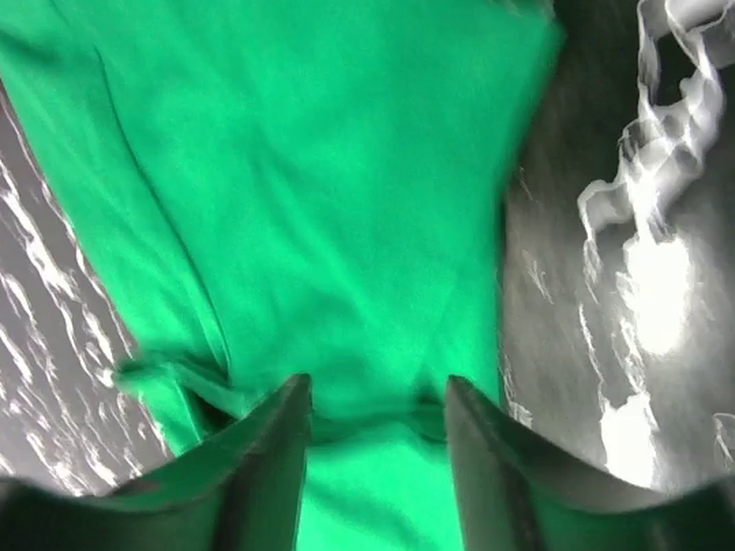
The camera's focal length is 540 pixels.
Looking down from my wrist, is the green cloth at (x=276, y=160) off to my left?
yep
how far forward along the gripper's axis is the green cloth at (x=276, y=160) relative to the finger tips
Something like 8.5 cm.
